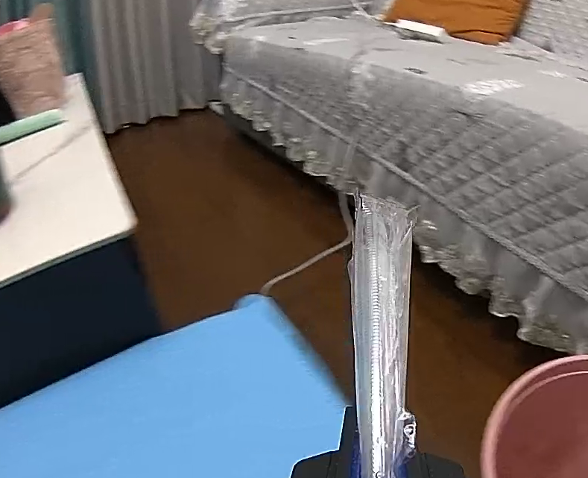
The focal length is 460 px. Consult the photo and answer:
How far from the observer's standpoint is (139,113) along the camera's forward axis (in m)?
2.022

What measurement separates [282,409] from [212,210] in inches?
39.03

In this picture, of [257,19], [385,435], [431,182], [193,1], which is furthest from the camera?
[193,1]

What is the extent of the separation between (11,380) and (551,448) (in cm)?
50.4

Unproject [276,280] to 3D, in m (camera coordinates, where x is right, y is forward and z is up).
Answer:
(-0.036, 0.944, -0.083)

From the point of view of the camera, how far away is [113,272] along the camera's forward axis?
1.085ft

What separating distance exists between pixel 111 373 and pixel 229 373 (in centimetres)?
9.9

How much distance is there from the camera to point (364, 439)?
0.095 meters

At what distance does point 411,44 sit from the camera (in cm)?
105.3

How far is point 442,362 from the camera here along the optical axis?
0.713 m

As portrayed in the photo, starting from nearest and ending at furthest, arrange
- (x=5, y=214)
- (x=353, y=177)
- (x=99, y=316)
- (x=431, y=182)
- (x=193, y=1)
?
(x=99, y=316)
(x=5, y=214)
(x=431, y=182)
(x=353, y=177)
(x=193, y=1)

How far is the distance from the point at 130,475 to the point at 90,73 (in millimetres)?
1970

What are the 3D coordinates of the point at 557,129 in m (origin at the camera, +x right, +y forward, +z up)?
(0.336, 0.523, 0.157)

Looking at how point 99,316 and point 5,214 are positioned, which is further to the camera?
point 5,214

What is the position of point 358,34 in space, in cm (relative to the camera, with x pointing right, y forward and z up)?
(15.8, 120.1, 58.1)

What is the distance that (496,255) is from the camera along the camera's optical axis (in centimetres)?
67.6

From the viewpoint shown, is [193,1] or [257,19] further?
[193,1]

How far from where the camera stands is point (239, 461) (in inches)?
10.25

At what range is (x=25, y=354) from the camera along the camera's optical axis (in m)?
0.312

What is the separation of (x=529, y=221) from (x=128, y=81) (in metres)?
1.868

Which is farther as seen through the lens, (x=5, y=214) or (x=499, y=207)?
(x=499, y=207)

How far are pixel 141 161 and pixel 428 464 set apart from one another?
67.54 inches

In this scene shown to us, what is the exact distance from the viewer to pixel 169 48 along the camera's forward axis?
76.41 inches
